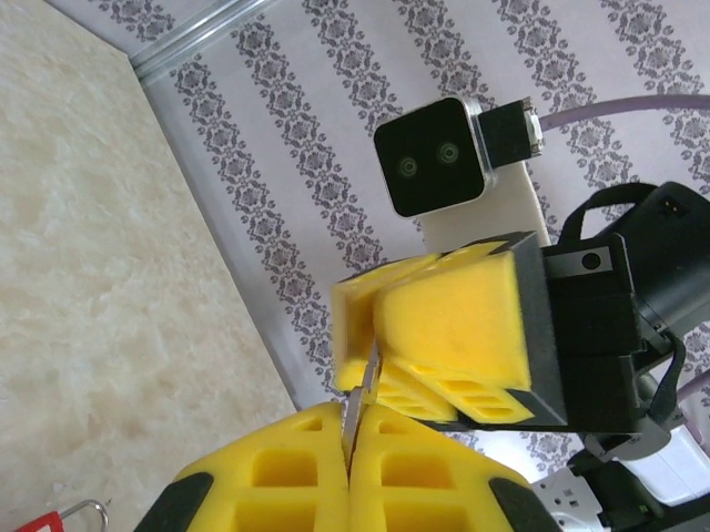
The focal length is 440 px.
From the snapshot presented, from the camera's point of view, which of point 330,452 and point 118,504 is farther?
point 118,504

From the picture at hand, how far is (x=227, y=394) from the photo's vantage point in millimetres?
546

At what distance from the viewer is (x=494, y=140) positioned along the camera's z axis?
0.567ft

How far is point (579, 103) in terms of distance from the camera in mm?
674

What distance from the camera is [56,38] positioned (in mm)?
559

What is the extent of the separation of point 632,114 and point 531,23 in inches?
8.30

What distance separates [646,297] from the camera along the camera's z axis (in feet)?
0.649

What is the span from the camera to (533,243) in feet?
0.432

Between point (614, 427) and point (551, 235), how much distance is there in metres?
0.616

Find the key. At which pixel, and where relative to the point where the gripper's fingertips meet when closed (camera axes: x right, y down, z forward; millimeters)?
[358,401], offset (1, -8, -7)

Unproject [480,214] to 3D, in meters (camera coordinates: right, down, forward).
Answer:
(0.057, -0.023, 0.185)

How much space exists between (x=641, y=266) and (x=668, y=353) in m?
0.061

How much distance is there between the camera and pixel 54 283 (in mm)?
375

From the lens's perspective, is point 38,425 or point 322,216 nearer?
point 38,425

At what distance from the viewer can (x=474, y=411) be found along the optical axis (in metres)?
0.122

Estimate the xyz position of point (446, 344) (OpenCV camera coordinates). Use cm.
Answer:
(2.3, 1.7, 10.1)

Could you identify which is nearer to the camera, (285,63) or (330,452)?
(330,452)

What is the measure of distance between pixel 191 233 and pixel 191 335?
0.190 m
